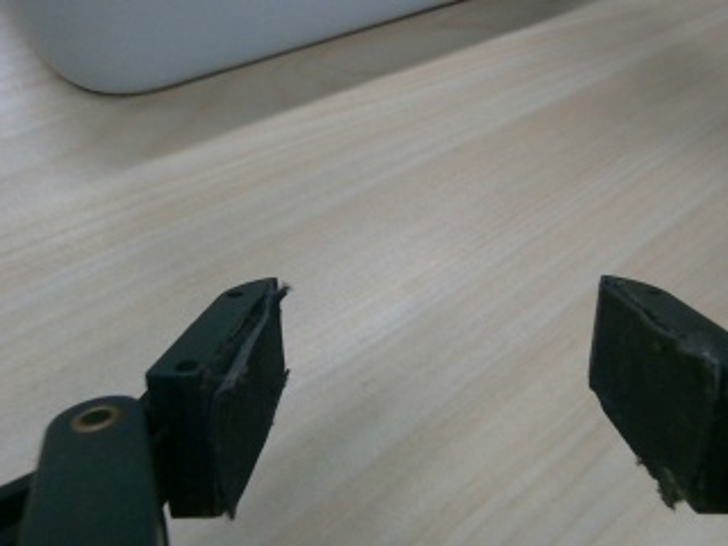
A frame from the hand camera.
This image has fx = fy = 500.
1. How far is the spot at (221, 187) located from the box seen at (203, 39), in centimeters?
5.7cm
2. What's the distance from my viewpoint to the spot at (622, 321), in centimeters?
8.3cm
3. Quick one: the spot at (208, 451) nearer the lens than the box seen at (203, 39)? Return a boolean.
true
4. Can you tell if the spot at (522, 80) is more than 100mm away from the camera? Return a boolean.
true
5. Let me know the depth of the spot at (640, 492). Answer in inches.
5.7in
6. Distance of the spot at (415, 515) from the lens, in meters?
0.135m
